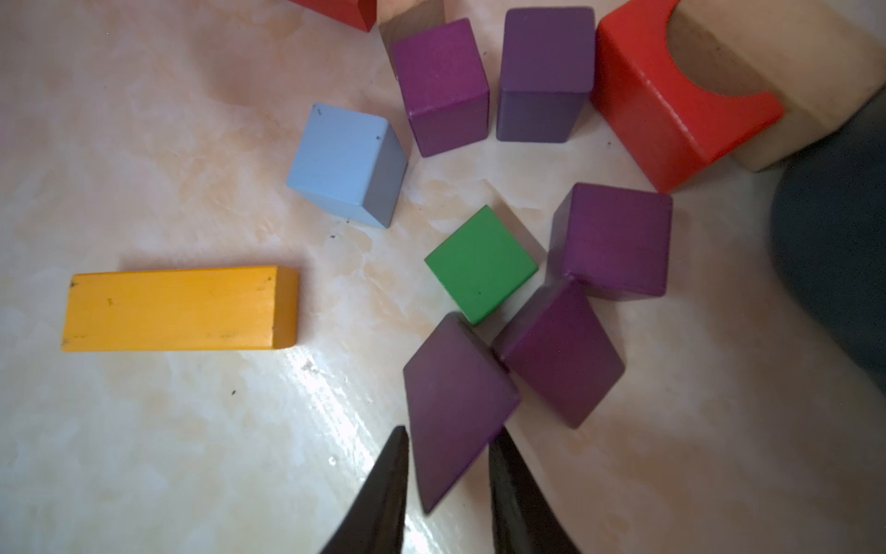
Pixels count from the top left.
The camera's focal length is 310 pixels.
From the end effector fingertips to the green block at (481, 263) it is six centimetres.
